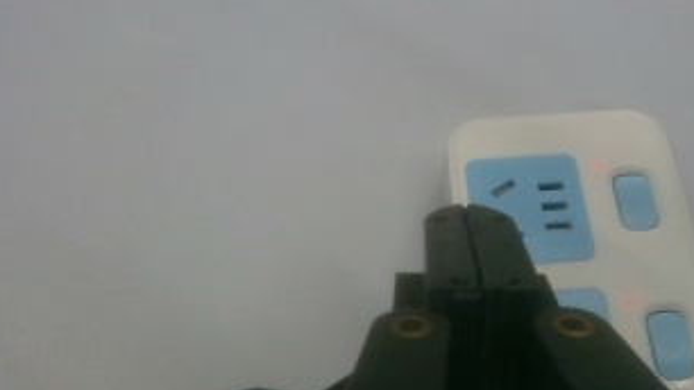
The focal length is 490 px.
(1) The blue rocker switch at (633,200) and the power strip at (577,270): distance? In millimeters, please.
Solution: It's about 29 millimeters.
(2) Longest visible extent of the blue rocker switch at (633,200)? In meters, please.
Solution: I'd say 0.018 meters.
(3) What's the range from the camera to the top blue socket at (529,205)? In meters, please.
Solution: Somewhere near 0.146 meters.
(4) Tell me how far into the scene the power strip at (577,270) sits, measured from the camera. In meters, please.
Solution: Approximately 0.140 meters.
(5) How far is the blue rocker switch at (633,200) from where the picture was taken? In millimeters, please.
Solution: Around 148 millimeters.
